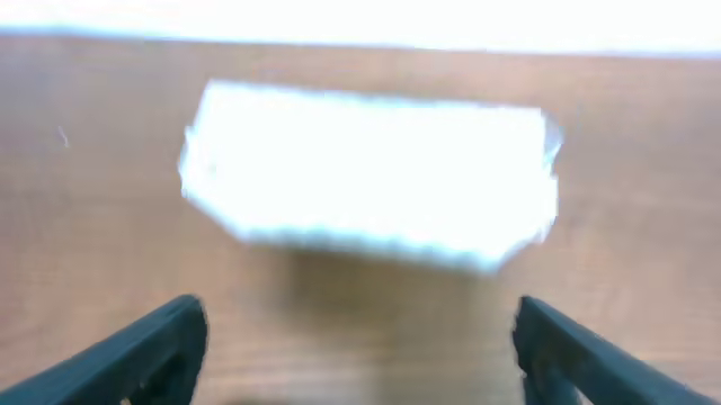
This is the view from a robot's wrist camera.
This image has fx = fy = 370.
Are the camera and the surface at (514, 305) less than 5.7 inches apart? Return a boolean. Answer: False
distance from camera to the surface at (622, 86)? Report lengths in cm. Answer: Its depth is about 28.9 centimeters.
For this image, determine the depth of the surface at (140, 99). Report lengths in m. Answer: Estimated at 0.311 meters.
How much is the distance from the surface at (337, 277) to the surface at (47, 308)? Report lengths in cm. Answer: About 20.1 centimeters, straight-line.
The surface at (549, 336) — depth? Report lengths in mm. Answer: I'd estimate 78 millimeters.
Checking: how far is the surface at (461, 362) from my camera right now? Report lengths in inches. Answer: Depth: 8.9 inches.
